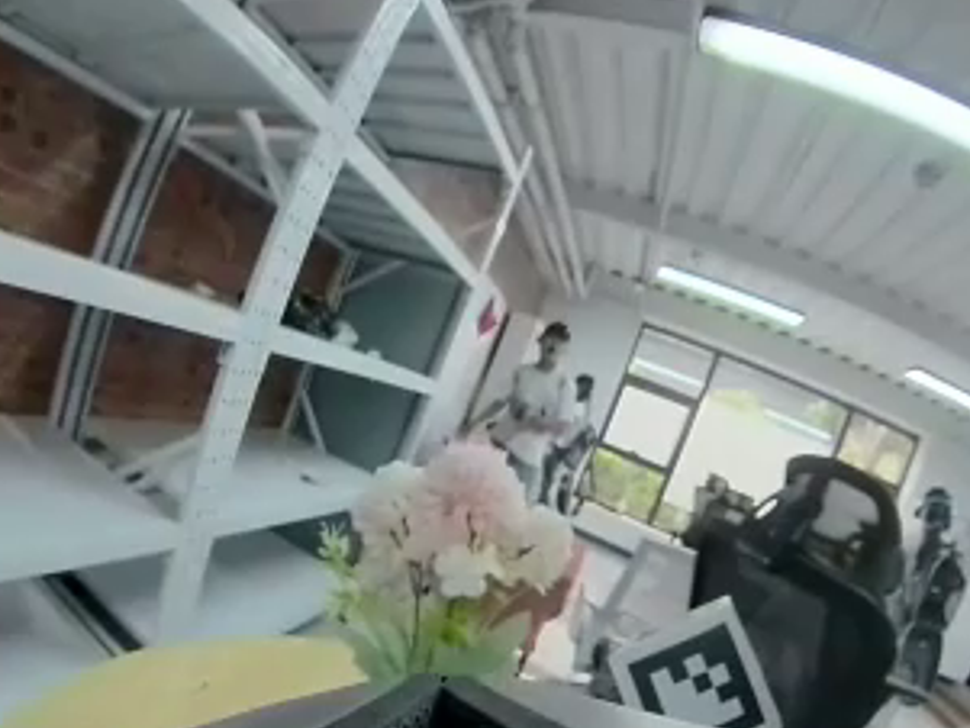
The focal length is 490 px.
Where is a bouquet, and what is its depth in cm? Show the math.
Location: (449, 552)
Edges: (359, 655), (521, 493)
Size in pixels = √((521 - 359)² + (655 - 493)²) = 229 px
Physical size ≈ 12.4 cm
Depth = focal length · physical size / size in pixels = 490 · 12.4 / 229 = 26.5 cm
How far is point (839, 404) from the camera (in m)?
4.545
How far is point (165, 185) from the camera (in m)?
1.183
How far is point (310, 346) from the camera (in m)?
1.068
